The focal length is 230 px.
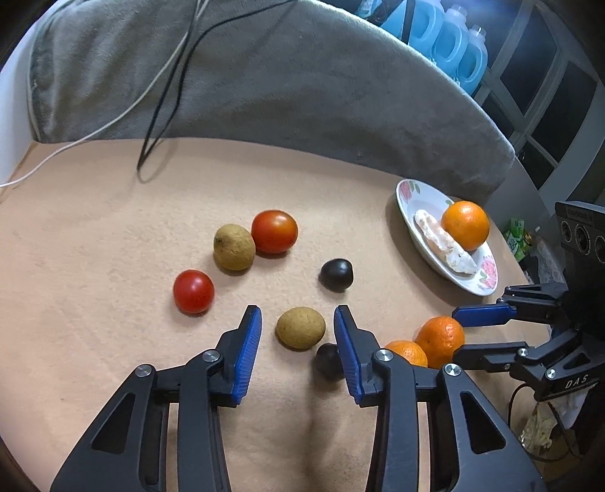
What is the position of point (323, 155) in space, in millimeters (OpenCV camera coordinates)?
(34, -126, 289)

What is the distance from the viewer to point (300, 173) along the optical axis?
24.3 centimetres

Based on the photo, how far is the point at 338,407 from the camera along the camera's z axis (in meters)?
0.115

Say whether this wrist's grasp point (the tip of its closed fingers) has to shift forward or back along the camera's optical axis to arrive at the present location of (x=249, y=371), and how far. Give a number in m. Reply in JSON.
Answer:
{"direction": "back", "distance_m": 0.044}

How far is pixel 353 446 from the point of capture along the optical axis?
0.325 feet

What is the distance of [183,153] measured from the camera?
8.02 inches

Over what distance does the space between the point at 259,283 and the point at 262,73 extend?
0.205 meters

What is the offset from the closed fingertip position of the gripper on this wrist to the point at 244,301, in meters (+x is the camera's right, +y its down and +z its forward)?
(-0.033, -0.004, 0.010)

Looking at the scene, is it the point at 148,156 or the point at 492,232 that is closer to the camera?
the point at 148,156

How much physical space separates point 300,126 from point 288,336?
0.231 metres

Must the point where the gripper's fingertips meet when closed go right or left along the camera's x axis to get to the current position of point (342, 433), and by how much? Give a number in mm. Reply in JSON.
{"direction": "right", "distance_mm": 27}

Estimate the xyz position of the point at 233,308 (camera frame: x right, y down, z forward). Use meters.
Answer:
(-0.040, 0.035, 0.135)

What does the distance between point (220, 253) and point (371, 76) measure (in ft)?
0.804

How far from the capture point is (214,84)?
0.183 meters

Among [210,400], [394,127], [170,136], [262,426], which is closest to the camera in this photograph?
[210,400]

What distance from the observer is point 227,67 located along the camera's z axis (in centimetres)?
17.1

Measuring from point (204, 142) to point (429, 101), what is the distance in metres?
0.291

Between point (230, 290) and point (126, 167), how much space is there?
16.4 cm

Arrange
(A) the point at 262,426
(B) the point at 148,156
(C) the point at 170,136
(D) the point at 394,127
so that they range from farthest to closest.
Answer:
(D) the point at 394,127, (C) the point at 170,136, (B) the point at 148,156, (A) the point at 262,426

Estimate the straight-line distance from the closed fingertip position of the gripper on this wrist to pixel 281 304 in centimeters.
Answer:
2.0

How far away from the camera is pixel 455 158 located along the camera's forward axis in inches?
12.26

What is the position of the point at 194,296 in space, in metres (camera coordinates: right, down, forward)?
(-0.057, 0.025, 0.116)

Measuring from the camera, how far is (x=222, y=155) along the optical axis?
220 millimetres

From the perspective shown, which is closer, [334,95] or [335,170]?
[334,95]

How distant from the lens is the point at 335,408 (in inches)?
4.49

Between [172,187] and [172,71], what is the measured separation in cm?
12.7
